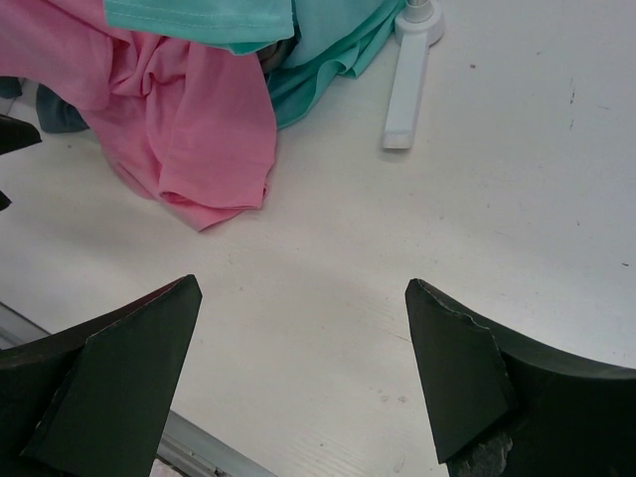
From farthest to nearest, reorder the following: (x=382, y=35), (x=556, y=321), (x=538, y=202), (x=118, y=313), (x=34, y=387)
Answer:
(x=382, y=35) > (x=538, y=202) > (x=556, y=321) > (x=118, y=313) > (x=34, y=387)

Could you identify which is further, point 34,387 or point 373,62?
point 373,62

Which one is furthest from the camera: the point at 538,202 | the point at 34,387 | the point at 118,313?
the point at 538,202

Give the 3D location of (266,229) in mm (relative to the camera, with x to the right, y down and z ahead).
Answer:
(-56, -17, 422)

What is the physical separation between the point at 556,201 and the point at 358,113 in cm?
22.8

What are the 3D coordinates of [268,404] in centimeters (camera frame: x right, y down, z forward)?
(-4.6, 14.9, 35.9)

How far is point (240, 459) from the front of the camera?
347 millimetres

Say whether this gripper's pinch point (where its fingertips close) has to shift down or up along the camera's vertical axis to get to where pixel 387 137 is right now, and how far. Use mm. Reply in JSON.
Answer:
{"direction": "up", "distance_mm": 128}

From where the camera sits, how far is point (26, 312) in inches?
17.51

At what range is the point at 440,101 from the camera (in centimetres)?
43.6

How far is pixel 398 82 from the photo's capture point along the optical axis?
430mm

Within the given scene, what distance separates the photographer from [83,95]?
0.42 metres

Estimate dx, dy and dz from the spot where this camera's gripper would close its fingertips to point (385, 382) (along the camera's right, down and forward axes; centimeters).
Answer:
(6.6, 10.6, 19.7)

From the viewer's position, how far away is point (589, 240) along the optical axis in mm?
355

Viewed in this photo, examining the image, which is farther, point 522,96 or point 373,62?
point 373,62

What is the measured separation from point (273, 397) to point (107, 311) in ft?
0.70

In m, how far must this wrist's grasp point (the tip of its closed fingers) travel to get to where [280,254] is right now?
0.26

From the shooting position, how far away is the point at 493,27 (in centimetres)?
45.7

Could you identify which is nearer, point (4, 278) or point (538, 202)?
point (538, 202)

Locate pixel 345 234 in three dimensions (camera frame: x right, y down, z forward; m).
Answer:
(0.028, -0.011, 0.403)

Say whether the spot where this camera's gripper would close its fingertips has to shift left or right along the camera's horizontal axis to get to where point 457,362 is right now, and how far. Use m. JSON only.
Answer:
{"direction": "right", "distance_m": 0.042}

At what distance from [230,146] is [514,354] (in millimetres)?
410

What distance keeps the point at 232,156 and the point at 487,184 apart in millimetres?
276

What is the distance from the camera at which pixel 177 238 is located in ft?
1.44

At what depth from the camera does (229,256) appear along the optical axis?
1.376 feet

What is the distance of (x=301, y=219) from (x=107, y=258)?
0.762ft

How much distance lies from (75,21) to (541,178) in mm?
482
